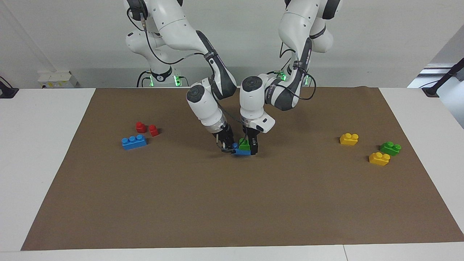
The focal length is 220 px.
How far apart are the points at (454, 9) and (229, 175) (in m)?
2.03
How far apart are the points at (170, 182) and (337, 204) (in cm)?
67.6
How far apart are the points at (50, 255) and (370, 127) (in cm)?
141.8
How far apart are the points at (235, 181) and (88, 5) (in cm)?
149.2
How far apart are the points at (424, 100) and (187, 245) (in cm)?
141.7
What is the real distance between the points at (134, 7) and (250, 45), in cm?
112.7
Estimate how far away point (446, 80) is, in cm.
119.3
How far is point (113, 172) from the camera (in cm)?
93.7
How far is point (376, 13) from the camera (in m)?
1.59
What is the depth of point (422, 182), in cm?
94.2
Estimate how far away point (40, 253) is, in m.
0.76
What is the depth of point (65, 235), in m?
0.79
